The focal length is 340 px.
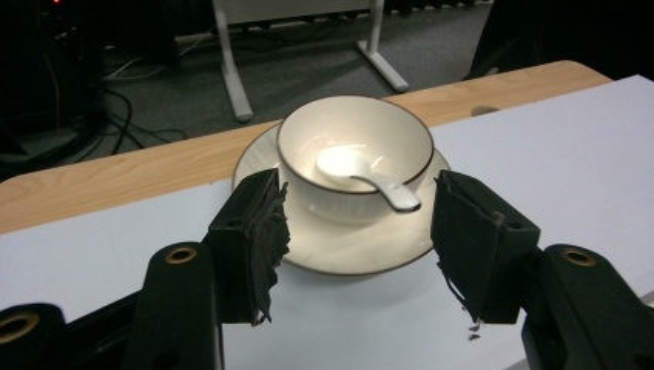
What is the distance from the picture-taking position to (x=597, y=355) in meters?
0.05

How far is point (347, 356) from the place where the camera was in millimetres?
211

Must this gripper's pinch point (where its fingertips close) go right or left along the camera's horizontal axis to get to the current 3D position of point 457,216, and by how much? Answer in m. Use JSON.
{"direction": "right", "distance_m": 0.026}

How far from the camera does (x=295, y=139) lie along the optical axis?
0.863 feet

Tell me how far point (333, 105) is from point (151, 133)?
1.26 metres

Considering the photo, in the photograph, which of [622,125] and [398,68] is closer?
[622,125]

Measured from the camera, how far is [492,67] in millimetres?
1352

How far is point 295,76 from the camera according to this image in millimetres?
1645

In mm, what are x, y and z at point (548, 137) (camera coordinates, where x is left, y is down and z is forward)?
(-246, -53, 370)

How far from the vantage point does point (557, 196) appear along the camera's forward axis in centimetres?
31.1

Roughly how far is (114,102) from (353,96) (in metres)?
1.54

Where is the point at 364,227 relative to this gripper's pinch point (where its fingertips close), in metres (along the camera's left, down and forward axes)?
(-0.020, 0.026, 0.153)

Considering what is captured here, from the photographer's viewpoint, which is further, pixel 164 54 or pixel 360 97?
pixel 164 54

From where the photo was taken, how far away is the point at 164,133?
132.8cm

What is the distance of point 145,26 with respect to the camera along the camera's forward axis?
1.36m

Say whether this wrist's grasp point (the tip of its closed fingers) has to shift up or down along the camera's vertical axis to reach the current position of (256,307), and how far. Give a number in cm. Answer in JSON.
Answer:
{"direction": "down", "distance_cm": 2.2}

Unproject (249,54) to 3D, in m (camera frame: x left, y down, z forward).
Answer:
(0.414, -0.694, 1.772)

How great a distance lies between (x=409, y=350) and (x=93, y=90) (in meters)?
1.50

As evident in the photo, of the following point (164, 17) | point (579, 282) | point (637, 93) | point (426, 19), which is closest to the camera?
point (579, 282)

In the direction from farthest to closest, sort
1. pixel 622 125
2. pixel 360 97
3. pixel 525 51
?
pixel 525 51
pixel 622 125
pixel 360 97

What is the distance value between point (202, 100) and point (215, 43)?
0.55 metres

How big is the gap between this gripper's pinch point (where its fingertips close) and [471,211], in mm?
40

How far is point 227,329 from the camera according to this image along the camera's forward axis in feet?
0.72

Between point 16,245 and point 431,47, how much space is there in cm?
200.4

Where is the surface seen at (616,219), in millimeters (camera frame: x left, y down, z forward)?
(-256, 30, 295)

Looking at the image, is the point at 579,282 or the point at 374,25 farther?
the point at 374,25

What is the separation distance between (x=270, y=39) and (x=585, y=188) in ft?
6.19
